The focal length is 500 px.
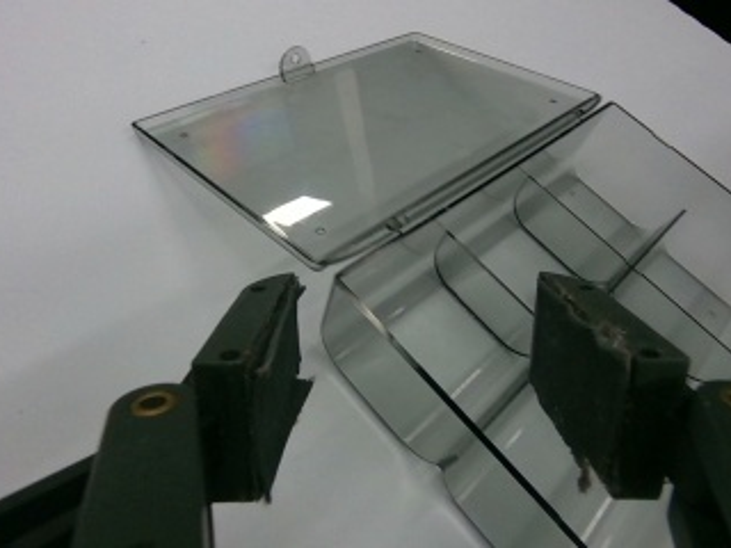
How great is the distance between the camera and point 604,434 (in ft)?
0.24

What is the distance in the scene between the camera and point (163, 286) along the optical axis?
181 mm

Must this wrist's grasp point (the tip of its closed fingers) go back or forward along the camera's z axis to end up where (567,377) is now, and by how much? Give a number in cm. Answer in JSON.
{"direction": "back", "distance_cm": 2.9}

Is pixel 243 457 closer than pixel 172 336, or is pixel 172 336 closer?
pixel 243 457

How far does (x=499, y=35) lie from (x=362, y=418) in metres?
0.30

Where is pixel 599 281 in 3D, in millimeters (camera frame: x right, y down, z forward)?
(110, 4, 228)

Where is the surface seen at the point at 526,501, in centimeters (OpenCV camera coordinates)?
(4.1, 5.8, 12.5)

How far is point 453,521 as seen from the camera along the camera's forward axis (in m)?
0.16

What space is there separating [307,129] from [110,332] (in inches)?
5.20

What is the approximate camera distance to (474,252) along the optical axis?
0.728 feet

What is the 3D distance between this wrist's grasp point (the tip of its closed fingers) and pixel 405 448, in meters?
0.08

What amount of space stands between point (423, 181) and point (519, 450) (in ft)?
0.43

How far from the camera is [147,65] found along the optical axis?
244mm

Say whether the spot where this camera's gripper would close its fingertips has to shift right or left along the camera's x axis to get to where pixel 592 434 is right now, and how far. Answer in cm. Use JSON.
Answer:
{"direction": "right", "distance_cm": 2.3}

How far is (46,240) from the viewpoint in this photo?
7.08 inches

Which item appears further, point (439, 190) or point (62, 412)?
point (439, 190)

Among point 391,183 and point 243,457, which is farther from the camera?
point 391,183

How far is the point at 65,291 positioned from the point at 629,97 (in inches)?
14.28

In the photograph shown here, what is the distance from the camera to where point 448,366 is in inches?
7.41

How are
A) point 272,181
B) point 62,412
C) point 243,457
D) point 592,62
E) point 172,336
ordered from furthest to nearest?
point 592,62 → point 272,181 → point 172,336 → point 62,412 → point 243,457

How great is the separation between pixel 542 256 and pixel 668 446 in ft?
0.56

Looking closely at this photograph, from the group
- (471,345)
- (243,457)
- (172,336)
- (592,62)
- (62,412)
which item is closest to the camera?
(243,457)

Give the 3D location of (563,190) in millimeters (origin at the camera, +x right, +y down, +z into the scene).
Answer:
(106, -45, 262)

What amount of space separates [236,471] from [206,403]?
0.01m

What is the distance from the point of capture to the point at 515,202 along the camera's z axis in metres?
0.24

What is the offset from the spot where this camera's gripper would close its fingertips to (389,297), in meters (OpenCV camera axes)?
(-0.003, 0.002, 0.085)

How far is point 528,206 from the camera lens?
24.7 cm
